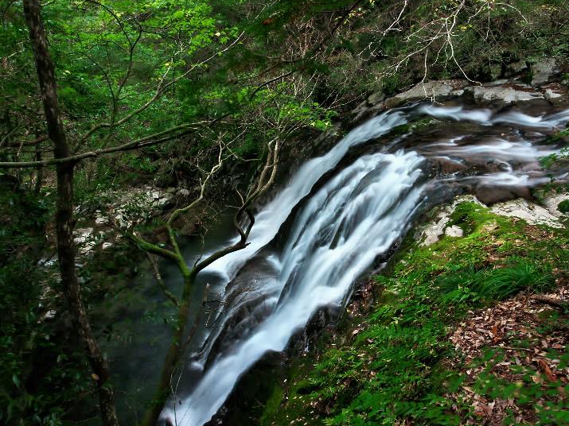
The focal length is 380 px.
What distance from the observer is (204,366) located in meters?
6.89

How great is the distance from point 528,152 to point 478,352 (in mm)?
6469

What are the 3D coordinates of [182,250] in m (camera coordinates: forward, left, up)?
(12.28, 3.19, -1.20)

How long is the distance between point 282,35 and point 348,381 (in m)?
3.38

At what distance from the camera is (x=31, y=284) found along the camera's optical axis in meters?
4.74

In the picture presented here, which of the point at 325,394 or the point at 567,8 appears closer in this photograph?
the point at 325,394

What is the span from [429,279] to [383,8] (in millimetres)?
12723

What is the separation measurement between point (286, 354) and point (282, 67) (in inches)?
172

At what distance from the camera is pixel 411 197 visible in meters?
6.98

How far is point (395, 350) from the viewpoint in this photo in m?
3.81

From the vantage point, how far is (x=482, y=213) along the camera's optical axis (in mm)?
5641

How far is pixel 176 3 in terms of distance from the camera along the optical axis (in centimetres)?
1086

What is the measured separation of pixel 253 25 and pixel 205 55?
10732mm

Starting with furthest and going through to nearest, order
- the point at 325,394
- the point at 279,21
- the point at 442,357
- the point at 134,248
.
the point at 134,248 → the point at 325,394 → the point at 442,357 → the point at 279,21

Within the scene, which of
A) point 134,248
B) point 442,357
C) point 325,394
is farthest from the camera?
point 134,248

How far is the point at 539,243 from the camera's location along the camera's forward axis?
4358 millimetres

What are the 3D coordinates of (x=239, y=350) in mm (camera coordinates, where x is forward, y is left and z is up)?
(6692, 779, -2393)

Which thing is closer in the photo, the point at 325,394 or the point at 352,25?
the point at 325,394

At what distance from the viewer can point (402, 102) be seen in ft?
39.3

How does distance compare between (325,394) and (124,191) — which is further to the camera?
(124,191)

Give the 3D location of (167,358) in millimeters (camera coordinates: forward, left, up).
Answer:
(4943, 1478, -1850)

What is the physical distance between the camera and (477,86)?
1144 cm

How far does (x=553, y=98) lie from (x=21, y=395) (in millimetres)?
12862
